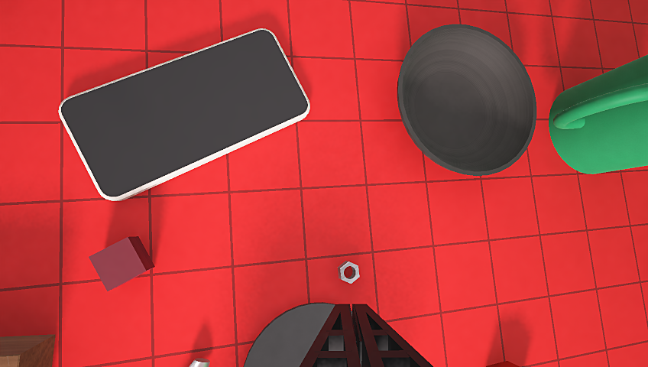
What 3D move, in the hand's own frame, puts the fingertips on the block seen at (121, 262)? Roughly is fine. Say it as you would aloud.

left by one hundred twenty millimetres, then up by two millimetres, then forward by sixty-one millimetres

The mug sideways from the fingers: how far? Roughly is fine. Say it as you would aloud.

right by one hundred ninety-five millimetres

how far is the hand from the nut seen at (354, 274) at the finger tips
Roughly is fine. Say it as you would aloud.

one hundred eight millimetres

